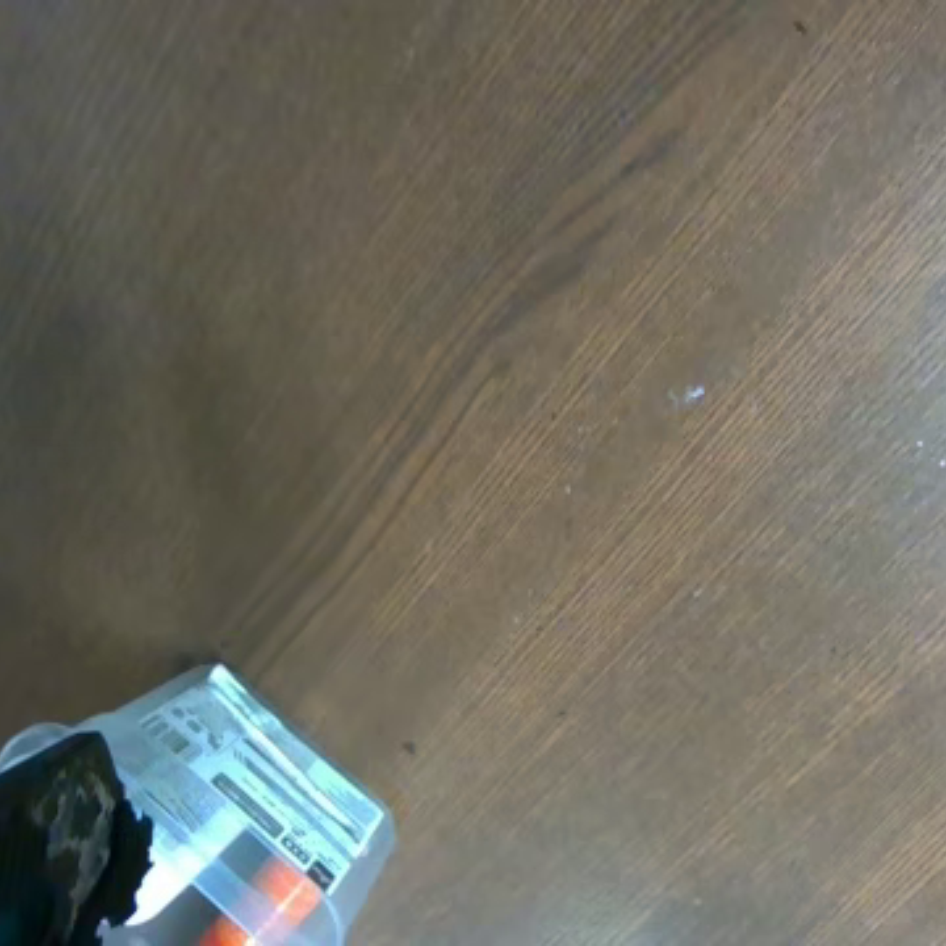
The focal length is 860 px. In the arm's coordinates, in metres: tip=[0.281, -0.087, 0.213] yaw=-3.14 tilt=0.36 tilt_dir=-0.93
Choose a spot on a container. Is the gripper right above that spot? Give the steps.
Container: pixel (277, 831)
Where the gripper would land: (664, 481)
Gap right in the picture ≈ -0.126 m
Gap up in the picture ≈ -0.120 m
Picture right, in the arm's axes = (cos(yaw), sin(yaw)) = (cos(-3.14), sin(-3.14)) = (-1.000, -0.002)
Picture up, in the arm's axes = (-sin(yaw), cos(yaw)) = (0.002, -1.000)
Move = gap right * picture right + gap up * picture up = -0.126 * (-1.000, -0.002) + (-0.120) * (0.002, -1.000) = (0.126, 0.120) m
Target = tip + move = (0.281, -0.087) + (0.126, 0.120) = (0.407, 0.033) m
Distance to move = sqrt(0.126^2 + 0.120^2) = 0.174 m
Lined up (within 0.02 m)? 0.174 >= 0.02, so no
